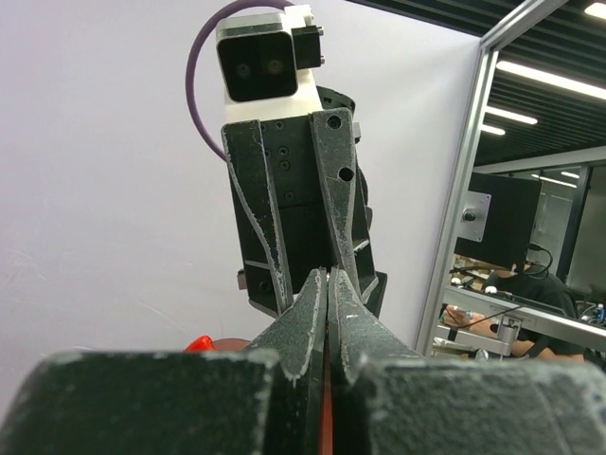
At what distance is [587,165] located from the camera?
171.88 inches

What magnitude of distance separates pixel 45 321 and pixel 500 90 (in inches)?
163.83

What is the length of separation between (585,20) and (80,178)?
10.467 ft

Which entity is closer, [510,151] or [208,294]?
[208,294]

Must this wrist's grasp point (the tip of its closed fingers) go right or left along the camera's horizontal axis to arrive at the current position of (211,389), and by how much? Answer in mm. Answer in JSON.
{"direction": "left", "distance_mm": 17}

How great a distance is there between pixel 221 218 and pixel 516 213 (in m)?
0.66

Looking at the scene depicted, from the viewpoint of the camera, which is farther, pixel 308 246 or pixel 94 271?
pixel 94 271

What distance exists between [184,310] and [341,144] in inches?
26.76

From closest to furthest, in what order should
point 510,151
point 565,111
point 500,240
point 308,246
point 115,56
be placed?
point 308,246 < point 115,56 < point 500,240 < point 565,111 < point 510,151

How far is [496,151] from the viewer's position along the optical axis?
17.158 feet

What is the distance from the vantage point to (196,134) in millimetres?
797

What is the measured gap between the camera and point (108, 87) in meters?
0.79

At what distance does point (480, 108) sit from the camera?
2.635ft

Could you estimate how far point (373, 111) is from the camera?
0.81 meters

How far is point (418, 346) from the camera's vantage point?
831mm

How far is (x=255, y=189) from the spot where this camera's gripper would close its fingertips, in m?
0.08

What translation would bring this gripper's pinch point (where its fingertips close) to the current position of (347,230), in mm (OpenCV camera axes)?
(12, -17, 49)

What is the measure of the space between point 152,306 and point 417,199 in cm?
56.4

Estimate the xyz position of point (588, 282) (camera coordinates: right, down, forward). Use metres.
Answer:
(3.057, 0.595, 4.128)

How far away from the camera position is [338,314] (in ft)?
0.33

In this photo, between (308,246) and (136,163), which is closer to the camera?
(308,246)

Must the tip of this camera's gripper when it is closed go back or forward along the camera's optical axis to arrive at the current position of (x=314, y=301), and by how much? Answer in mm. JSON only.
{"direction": "back", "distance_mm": 39}

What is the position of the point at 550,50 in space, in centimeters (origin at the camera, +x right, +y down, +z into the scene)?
(193.1, -138.1, 302.9)

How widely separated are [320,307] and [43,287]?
86.3 cm

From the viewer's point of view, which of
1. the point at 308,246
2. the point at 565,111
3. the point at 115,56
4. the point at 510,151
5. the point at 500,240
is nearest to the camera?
the point at 308,246

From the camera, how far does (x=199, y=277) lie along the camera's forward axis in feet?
2.67

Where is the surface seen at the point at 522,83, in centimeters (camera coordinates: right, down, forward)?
(200.8, -131.7, 358.6)
